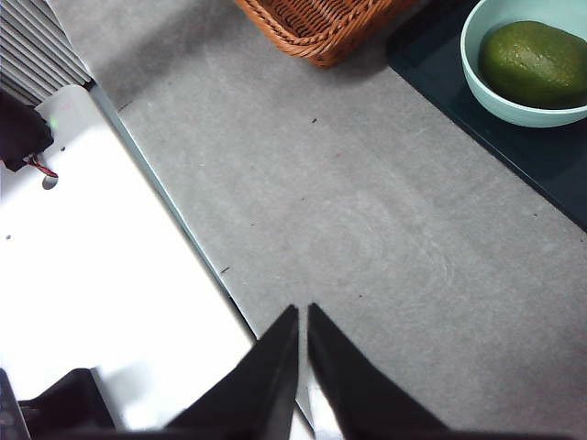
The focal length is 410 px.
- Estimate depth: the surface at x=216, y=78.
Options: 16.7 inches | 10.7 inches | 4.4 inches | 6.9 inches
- 16.7 inches
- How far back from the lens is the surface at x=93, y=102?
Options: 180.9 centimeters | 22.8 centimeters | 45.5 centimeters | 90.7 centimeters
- 45.5 centimeters
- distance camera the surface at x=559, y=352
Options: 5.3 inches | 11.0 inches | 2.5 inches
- 11.0 inches
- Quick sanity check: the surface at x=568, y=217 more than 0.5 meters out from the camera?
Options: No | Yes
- No
